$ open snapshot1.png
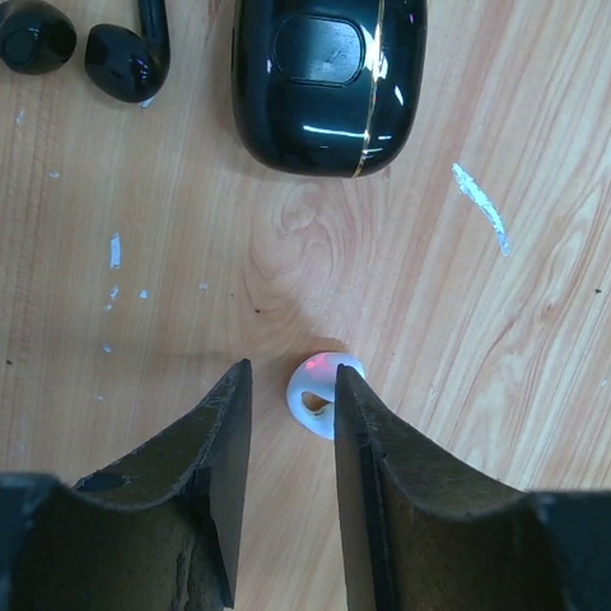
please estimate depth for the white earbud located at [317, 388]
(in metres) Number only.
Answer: 0.160
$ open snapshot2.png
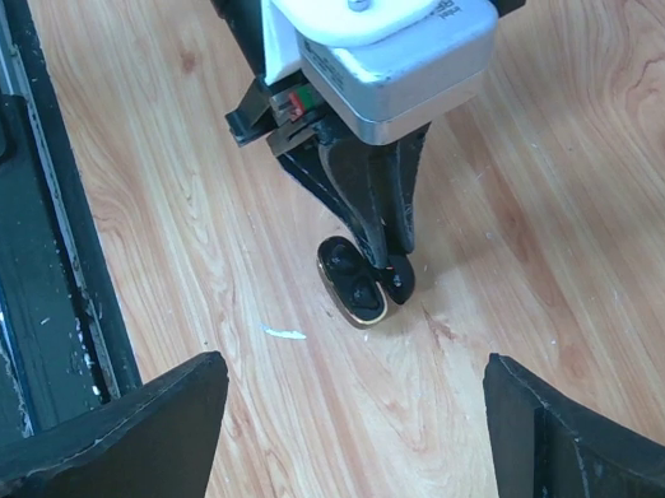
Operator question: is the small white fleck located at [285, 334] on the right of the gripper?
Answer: No.
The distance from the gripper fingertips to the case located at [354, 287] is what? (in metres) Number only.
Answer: 0.149
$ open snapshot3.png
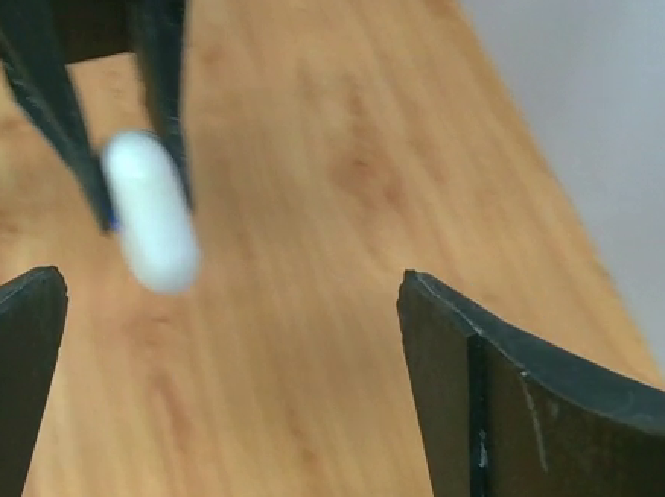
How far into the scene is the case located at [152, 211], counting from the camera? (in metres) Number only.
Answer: 0.238
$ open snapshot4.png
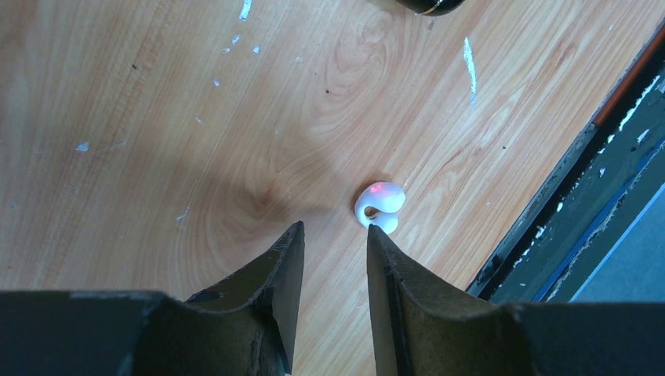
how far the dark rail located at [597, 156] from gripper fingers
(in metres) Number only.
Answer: 0.216
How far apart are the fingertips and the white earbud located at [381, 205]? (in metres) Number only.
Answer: 0.028
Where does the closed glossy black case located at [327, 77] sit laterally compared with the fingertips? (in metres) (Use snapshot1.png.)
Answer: 0.008 right
